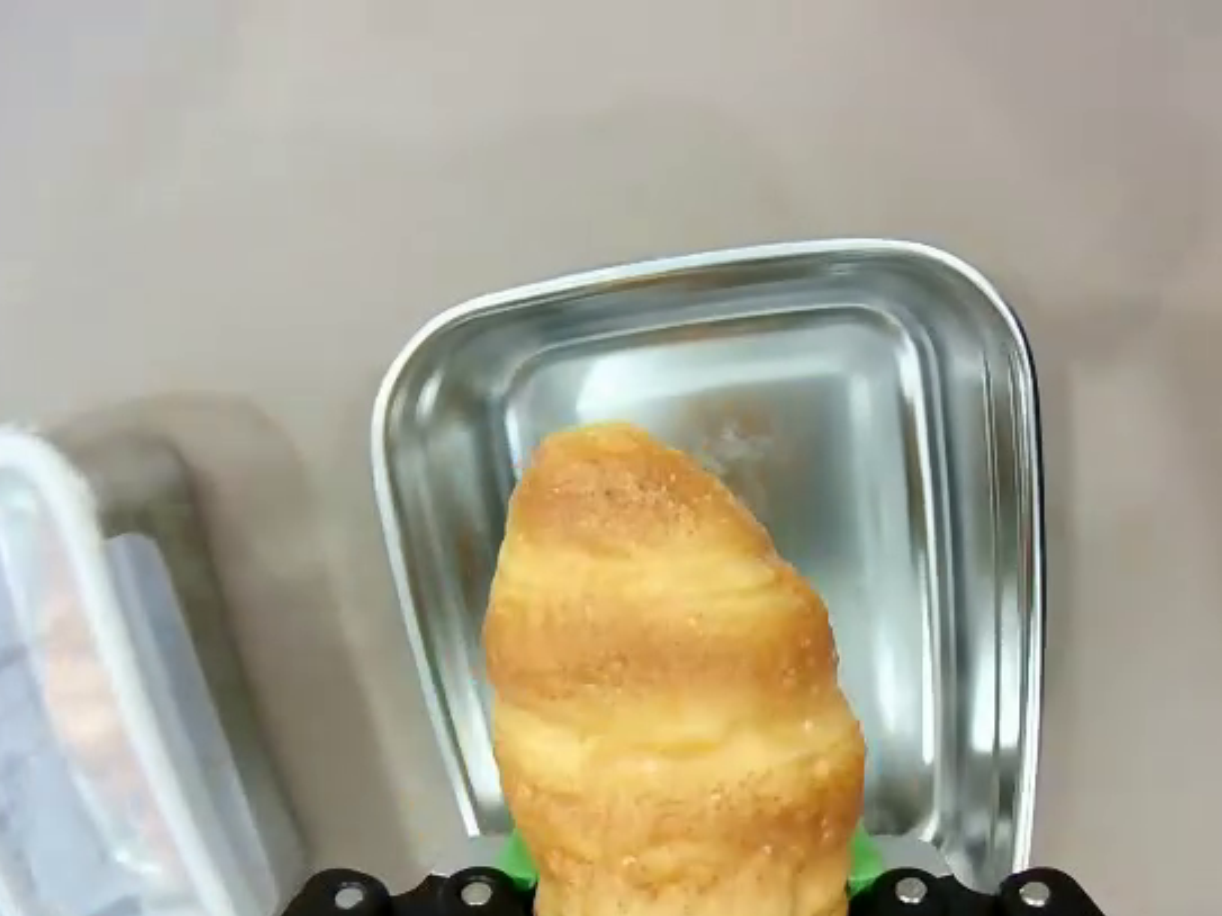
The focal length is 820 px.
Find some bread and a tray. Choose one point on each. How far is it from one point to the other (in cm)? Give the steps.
Bread: pixel (680, 748), depth ~ 9.2 cm
Tray: pixel (847, 376), depth ~ 19.2 cm
Gap across the image ~ 7.6 cm
Depth gap = 19.2 - 9.2 = 10.0 cm
Distance = sqrt(gap across the image**2 + depth gap**2) = sqrt(7.6**2 + 10.0**2) = 12.6 cm
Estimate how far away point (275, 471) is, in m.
0.214
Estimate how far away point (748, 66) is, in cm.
17.4
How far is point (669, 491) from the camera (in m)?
0.101
